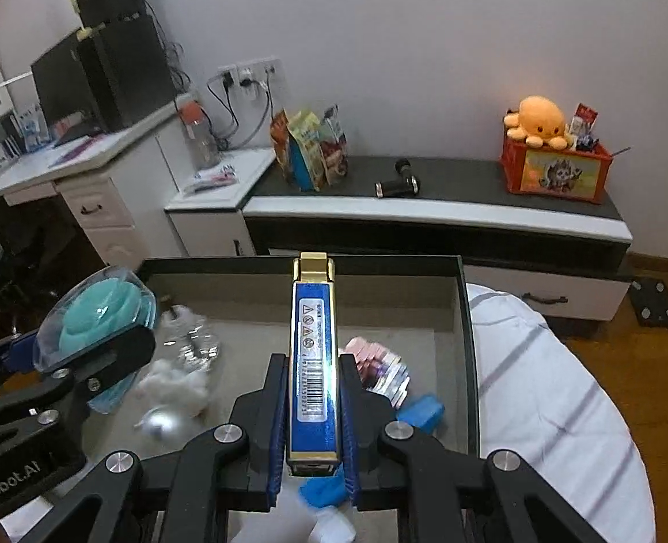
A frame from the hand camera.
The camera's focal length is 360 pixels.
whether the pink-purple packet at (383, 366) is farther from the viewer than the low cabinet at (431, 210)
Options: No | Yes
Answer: No
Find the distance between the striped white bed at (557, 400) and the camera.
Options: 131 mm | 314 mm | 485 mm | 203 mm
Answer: 203 mm
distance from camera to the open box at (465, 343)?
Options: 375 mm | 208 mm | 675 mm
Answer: 208 mm
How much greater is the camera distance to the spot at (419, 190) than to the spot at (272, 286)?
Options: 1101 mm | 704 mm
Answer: 704 mm
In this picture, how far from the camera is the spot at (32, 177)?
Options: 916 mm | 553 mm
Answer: 916 mm
